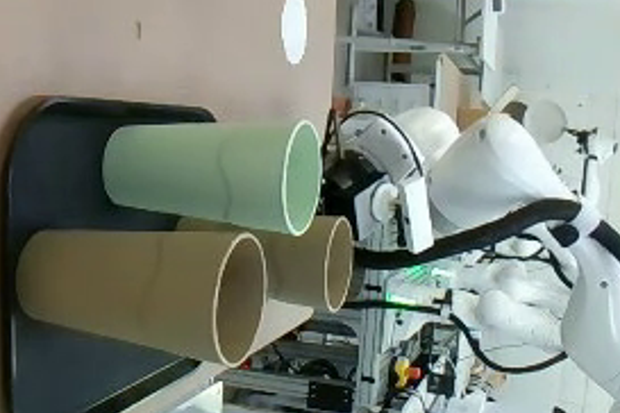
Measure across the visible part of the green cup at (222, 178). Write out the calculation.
Real span ~ 17.2 cm
Opposite edges: (103, 178), (319, 178)
Span in the image = 319 - 103 = 216 px
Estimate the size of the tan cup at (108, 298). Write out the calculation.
Real span ~ 17.0 cm
Opposite edges: (19, 298), (264, 298)
Span in the image = 264 - 19 = 245 px
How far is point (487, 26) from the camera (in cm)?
337.9
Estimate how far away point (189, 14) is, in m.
0.746
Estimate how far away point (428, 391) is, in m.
2.856
